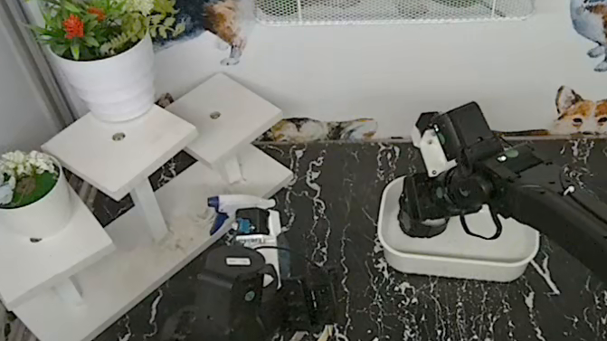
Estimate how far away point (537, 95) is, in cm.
122.7
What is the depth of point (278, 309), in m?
0.742
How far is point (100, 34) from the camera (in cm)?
86.0
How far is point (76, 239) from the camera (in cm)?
91.2
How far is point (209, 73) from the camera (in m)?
1.138
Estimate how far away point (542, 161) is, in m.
0.757
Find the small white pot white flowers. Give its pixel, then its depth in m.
(27, 192), 0.859 m
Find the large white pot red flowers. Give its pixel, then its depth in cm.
(100, 39), 86.1 cm
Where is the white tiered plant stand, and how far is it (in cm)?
(156, 178), 119.2 cm
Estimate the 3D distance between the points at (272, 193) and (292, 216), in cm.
6.5
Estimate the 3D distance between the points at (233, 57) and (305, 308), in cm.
55.1
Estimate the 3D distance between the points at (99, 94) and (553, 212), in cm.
63.2
